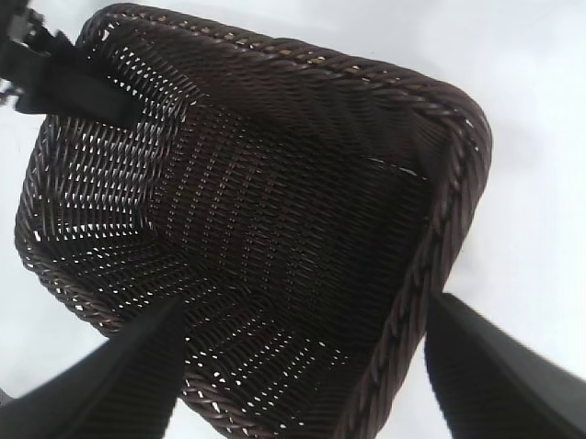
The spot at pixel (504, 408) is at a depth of 8.1 centimeters.
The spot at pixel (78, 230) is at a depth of 35.3 centimeters.
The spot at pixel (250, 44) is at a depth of 25.2 centimeters.
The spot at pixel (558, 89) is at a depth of 28.1 centimeters.
